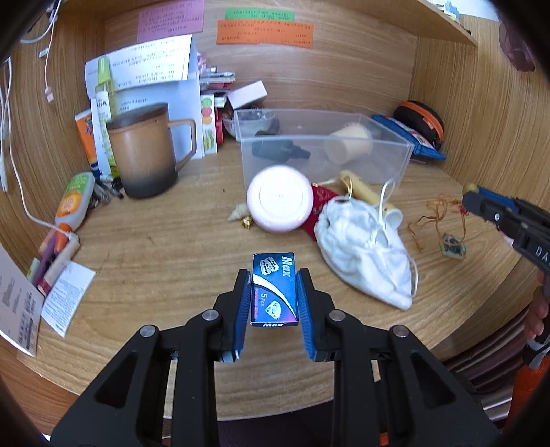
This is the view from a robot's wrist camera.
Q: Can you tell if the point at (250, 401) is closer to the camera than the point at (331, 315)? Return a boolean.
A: false
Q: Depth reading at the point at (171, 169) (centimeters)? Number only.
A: 25.6
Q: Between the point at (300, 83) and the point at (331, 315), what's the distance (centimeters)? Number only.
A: 48.4
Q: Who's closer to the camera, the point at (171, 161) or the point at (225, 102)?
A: point at (171, 161)
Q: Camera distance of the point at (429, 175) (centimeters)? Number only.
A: 35.9
